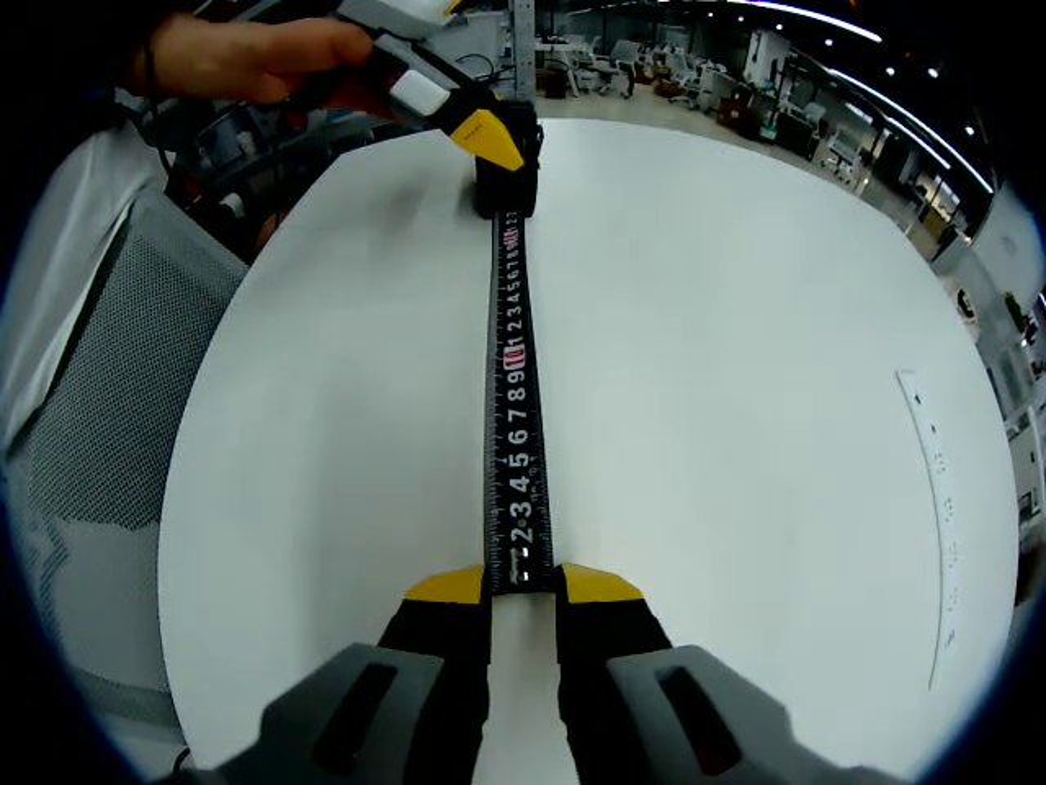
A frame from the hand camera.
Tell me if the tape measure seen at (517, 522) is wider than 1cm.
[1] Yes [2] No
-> 1
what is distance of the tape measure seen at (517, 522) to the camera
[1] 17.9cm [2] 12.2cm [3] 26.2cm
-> 2
